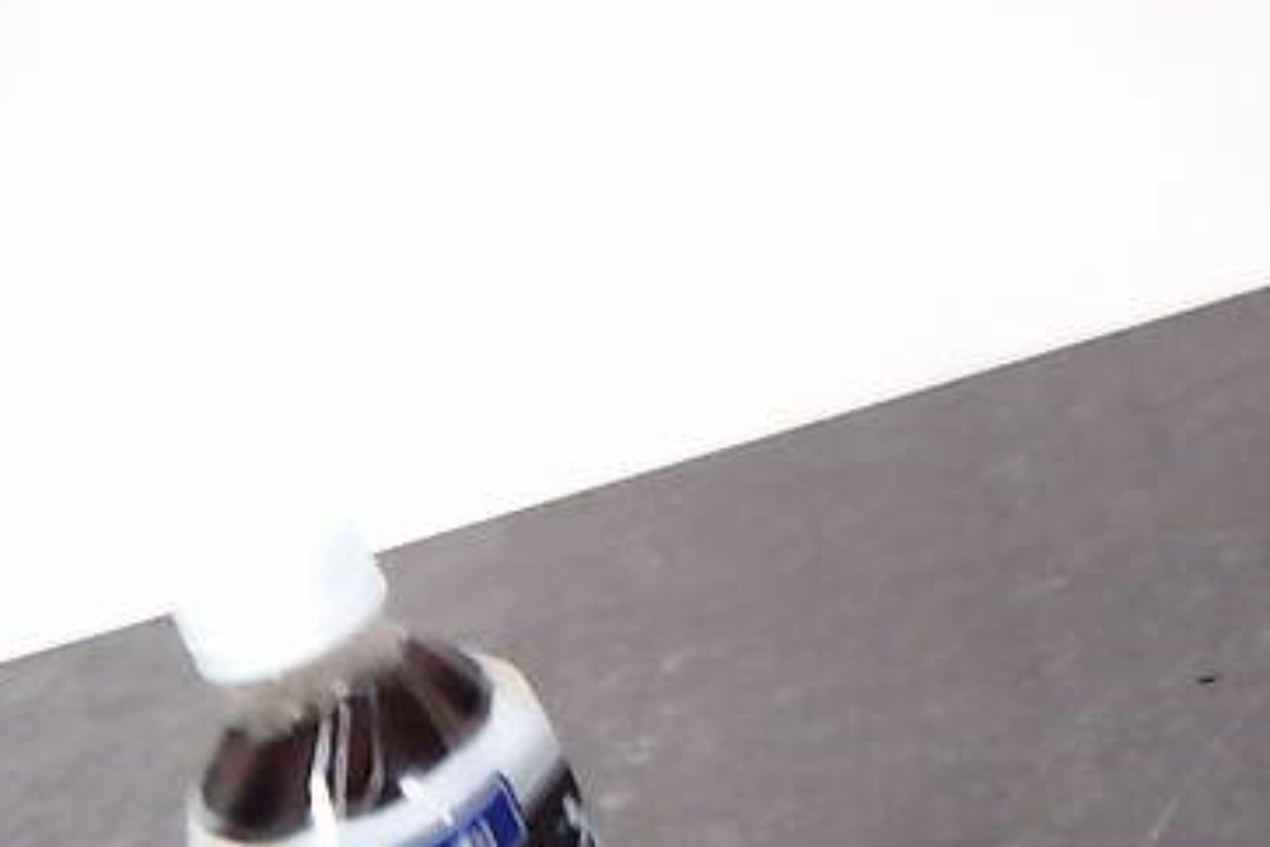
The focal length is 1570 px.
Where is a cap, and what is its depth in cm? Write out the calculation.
Location: (271, 596)
Edge pixels: (184, 636), (370, 553)
Span in pixels = sqrt((370 - 184)^2 + (636 - 553)^2) = 204 px
Physical span ≈ 3.0 cm
Distance = focal length * physical span / span in pixels = 1570 * 3.0 / 204 = 23.1 cm
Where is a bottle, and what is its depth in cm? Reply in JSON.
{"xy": [390, 831], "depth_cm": 22.1}
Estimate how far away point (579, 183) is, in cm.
70.2
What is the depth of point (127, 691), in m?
0.774
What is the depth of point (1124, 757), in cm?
44.9
